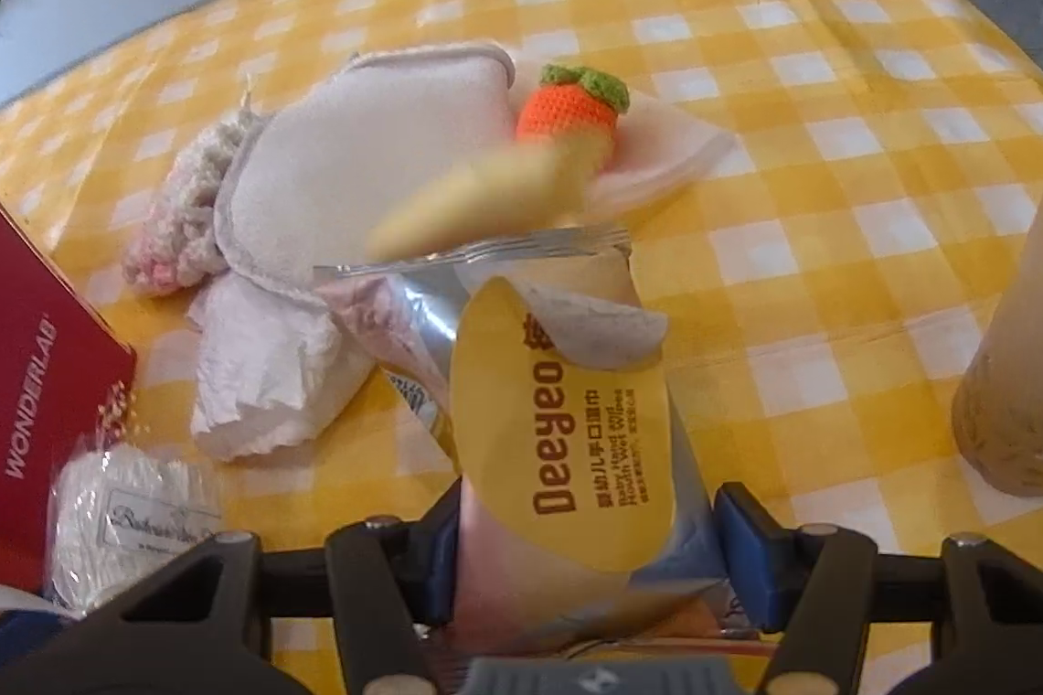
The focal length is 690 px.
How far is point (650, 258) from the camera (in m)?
0.257
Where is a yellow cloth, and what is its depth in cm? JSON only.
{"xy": [829, 280], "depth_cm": 24.4}
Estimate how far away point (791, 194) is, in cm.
26.8
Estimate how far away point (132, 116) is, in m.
0.358
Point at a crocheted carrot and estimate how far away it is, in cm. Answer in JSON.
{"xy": [575, 98], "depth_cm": 25.7}
